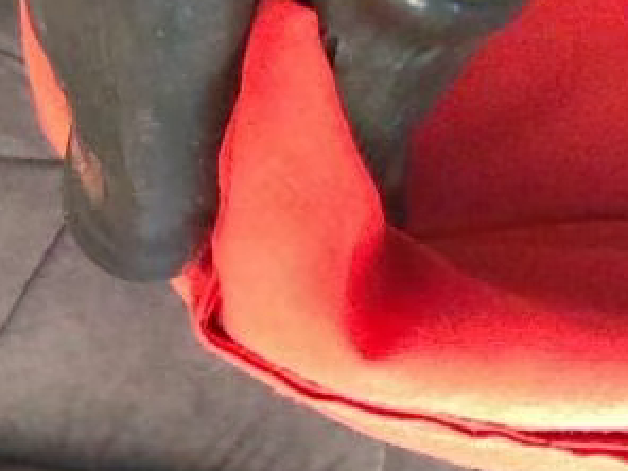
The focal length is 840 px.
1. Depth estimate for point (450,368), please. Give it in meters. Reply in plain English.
The depth of point (450,368) is 0.065 metres.
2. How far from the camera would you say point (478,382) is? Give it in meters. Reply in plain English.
The camera is separated from point (478,382) by 0.065 metres.
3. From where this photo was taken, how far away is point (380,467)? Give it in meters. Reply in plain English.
Looking through the camera, point (380,467) is about 0.624 metres away.
